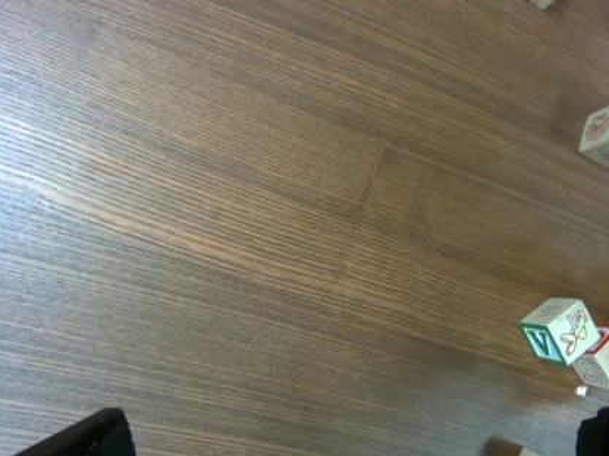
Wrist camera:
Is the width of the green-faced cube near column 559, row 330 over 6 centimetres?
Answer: nope
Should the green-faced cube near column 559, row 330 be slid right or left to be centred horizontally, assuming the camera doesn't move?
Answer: left
